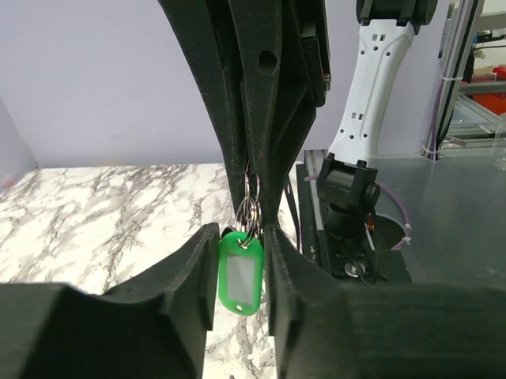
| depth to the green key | 0.15 m. |
